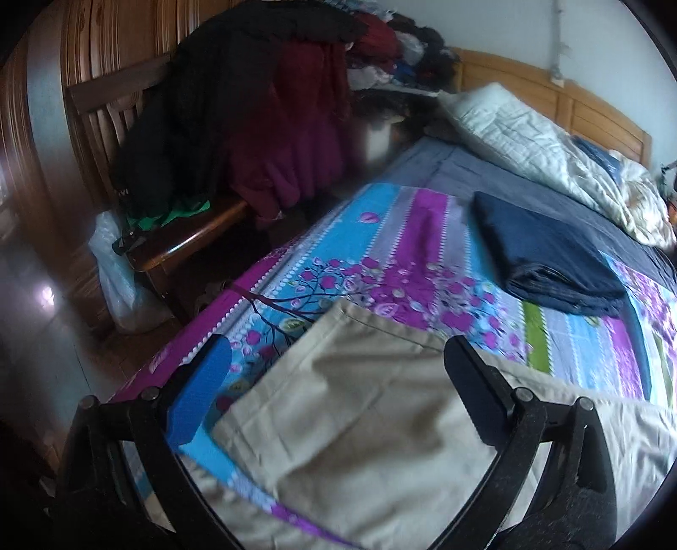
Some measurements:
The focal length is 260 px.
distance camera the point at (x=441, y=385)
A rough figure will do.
Roughly 22 centimeters.
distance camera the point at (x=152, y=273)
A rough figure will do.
Roughly 50 centimeters.
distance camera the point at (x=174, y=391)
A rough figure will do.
Roughly 7 centimeters.
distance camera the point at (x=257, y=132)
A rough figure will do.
Roughly 58 centimeters.
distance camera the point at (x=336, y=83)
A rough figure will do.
Roughly 72 centimeters.
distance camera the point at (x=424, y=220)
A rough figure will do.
Roughly 44 centimeters.
